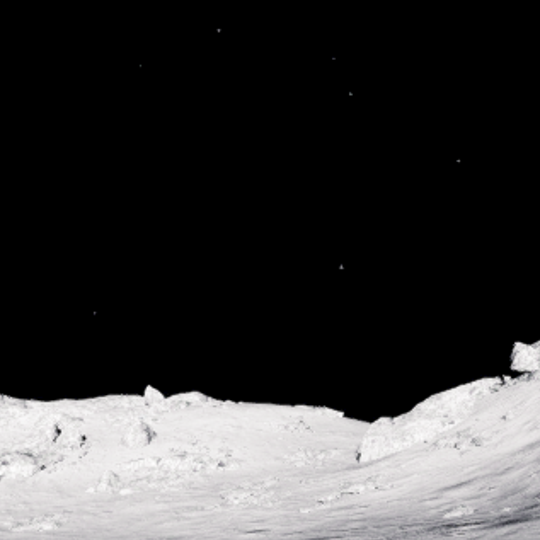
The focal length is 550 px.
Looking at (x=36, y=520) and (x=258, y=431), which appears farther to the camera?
(x=258, y=431)

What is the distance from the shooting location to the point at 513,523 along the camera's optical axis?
19349mm

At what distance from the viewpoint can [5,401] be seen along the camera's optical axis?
68.5 m

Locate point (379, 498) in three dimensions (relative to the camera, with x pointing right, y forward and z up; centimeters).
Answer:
(688, 3254, -1449)

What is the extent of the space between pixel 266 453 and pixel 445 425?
54.4 ft

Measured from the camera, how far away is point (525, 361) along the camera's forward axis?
1933 inches

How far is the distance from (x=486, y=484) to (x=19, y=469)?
38593mm

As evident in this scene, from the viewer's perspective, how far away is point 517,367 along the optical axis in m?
49.4

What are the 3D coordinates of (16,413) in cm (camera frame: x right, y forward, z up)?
(-2942, 6507, -1731)

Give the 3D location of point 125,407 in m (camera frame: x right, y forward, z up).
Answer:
(-17.15, 65.84, -17.12)

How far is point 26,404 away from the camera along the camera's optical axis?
2698 inches

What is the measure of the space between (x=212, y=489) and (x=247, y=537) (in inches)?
605

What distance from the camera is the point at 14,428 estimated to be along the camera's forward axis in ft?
202

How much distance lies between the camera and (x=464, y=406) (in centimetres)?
4919

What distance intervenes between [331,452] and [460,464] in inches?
603

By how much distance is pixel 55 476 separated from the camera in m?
47.4

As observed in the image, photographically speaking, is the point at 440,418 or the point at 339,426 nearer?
the point at 440,418

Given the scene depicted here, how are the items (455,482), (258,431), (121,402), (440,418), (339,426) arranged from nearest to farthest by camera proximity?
(455,482), (440,418), (258,431), (339,426), (121,402)

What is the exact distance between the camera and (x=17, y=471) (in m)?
47.3

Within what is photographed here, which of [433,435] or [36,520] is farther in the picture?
[433,435]

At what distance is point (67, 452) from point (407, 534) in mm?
40714

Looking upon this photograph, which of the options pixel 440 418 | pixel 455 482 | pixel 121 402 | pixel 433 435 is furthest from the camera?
pixel 121 402

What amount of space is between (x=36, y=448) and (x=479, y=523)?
1796 inches
